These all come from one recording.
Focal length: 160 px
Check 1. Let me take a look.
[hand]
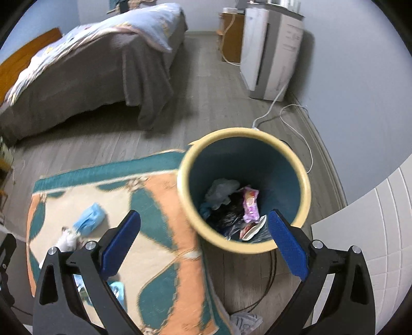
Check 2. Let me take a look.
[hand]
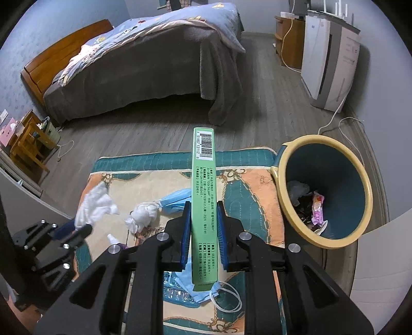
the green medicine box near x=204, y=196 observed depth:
11.2 cm
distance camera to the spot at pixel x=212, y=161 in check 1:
36.7 cm
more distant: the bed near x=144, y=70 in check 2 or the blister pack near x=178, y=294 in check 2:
the bed
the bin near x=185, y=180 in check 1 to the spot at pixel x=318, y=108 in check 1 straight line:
74.4 cm
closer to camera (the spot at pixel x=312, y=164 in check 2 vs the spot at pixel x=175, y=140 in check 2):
the spot at pixel x=312, y=164 in check 2
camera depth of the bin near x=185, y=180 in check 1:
27.0 cm
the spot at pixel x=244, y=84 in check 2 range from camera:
93.8 cm
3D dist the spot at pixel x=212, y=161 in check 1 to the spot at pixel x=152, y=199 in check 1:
16.1 cm
